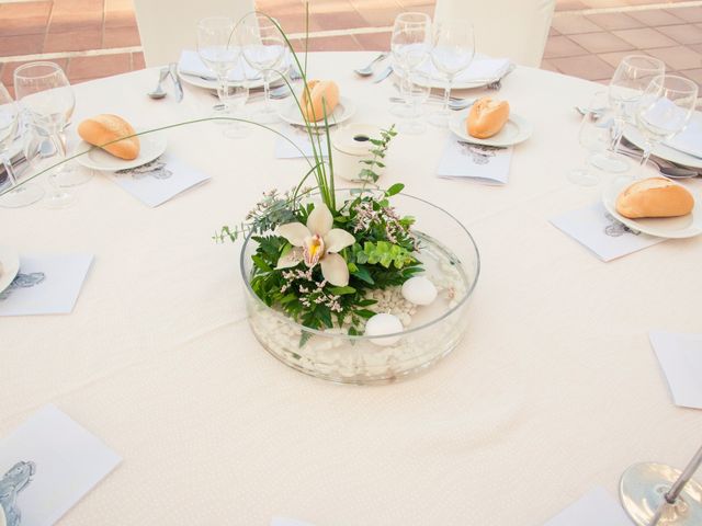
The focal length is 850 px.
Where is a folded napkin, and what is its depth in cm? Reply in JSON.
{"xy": [472, 70], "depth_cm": 152.9}
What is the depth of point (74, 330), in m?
1.03
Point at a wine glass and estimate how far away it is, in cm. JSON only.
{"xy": [48, 121], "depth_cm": 122.1}
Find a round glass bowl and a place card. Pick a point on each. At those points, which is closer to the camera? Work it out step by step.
Round glass bowl: at (418, 320), depth ≈ 102.3 cm
Place card: at (602, 232), depth ≈ 117.6 cm
Compare the depths: 102.3 < 117.6
Answer: round glass bowl
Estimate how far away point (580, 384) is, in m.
0.98
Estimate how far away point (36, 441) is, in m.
0.92
